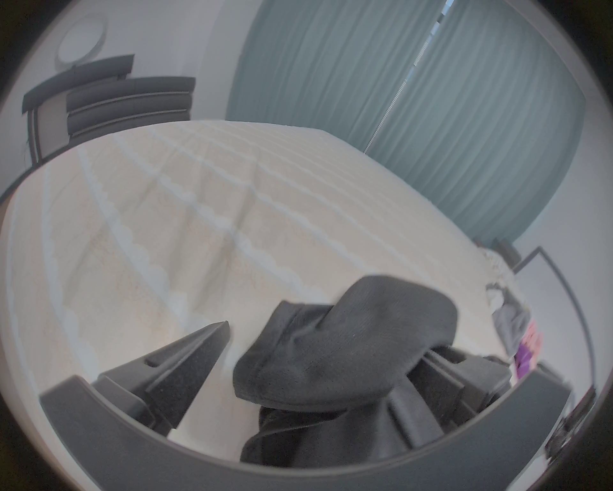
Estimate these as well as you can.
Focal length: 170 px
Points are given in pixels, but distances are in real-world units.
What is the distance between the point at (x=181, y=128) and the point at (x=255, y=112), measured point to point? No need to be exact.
162 centimeters
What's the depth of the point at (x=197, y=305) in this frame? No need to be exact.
9 centimeters
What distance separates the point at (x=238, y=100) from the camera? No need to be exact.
139 centimeters
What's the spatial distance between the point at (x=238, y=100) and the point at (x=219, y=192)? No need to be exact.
207 centimeters
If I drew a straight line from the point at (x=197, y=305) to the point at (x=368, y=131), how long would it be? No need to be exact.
152 centimeters
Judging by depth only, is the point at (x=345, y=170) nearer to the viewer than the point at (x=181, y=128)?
No
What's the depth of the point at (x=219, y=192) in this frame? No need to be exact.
17 centimeters
